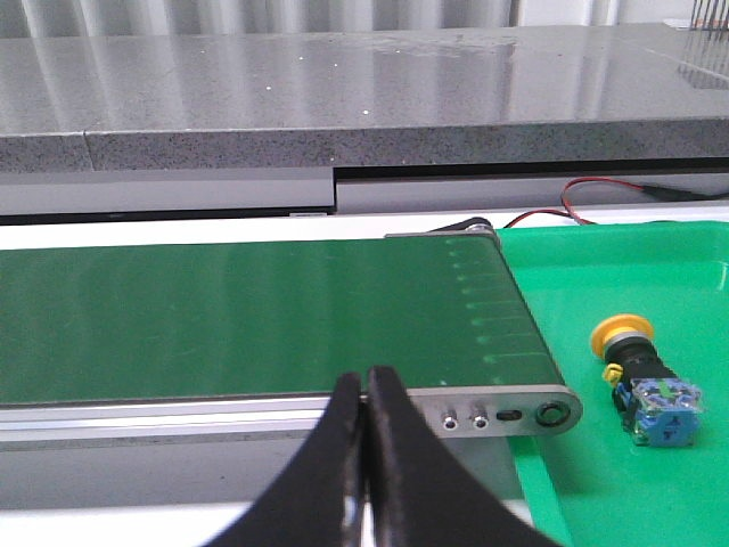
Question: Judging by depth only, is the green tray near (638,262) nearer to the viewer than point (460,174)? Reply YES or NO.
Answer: YES.

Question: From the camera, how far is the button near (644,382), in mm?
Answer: Approx. 305 mm.

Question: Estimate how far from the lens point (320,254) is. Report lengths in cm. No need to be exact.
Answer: Approx. 36 cm.

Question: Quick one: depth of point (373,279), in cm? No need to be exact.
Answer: Approx. 33 cm.

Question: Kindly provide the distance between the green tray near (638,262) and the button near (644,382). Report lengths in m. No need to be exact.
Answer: Approx. 0.19 m.

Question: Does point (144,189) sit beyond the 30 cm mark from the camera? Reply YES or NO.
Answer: YES.

